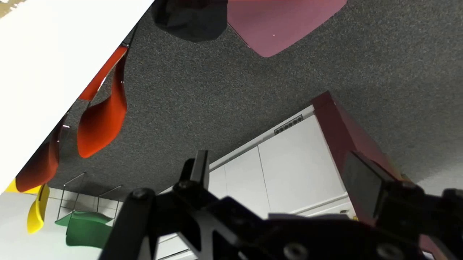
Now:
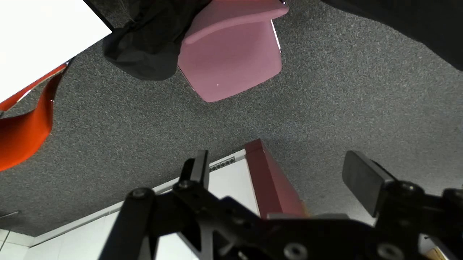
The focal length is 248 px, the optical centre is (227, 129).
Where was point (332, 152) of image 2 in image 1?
[421, 93]
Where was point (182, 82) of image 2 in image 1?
[236, 44]
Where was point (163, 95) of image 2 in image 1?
[220, 62]
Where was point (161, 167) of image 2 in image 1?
[229, 135]
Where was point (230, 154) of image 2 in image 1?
[297, 113]
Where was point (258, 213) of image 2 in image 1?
[336, 170]
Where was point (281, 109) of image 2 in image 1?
[351, 52]
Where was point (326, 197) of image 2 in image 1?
[417, 146]
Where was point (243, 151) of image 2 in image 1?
[310, 107]
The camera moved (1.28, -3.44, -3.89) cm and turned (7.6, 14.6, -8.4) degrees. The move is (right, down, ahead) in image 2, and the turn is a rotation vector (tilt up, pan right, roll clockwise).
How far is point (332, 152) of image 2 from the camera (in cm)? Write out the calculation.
Same point in image 1: (421, 93)
Lens distortion: small
With the camera's turn undone = (421, 93) rotated by (-7.6, -14.6, 8.4) degrees = (335, 149)
Disparity in x = 335 - 332 = 3 px, too small to triangulate
Estimated depth ≈ 263.5 cm
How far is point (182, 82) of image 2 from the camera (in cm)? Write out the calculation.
Same point in image 1: (236, 44)
Lens distortion: small
With the camera's turn undone = (236, 44) rotated by (-7.6, -14.6, 8.4) degrees = (183, 76)
Disparity in y = 76 - 82 = -6 px, too small to triangulate
Estimated depth ≈ 169.1 cm
